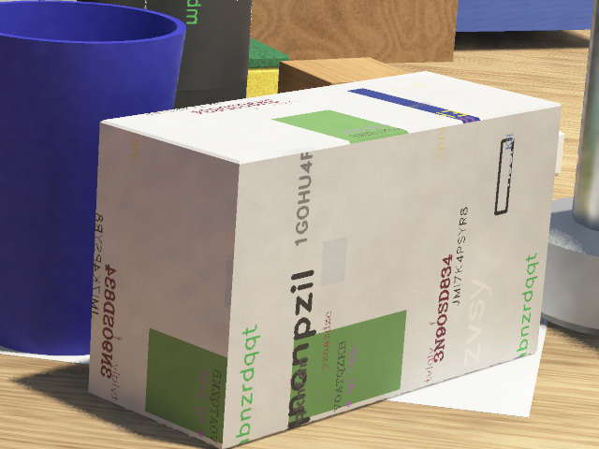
Which is nearer in depth, pixel (135, 216) or pixel (549, 17)?
Answer:
Between pixel (135, 216) and pixel (549, 17), the one that comes first in depth is pixel (135, 216).
How far does the camera sit from the cup at (65, 151)?
Answer:
Looking through the camera, the cup at (65, 151) is about 0.708 meters away.
Check which of pixel (399, 31) and the box at (316, 250) is farther from the camera.
Answer:
From the camera's viewpoint, the farther of pixel (399, 31) and the box at (316, 250) is pixel (399, 31).
please estimate depth for pixel (168, 145)
Answer:
Relative to the camera, pixel (168, 145) sits at a depth of 0.657 meters.
distance camera pixel (184, 412)
Answer:
Measured from the camera, pixel (184, 412) is 0.670 meters away.
Give an estimate of the distance between pixel (309, 171) and pixel (184, 412).
Answer:
Taking depth into account, pixel (309, 171) and pixel (184, 412) are 0.084 meters apart.
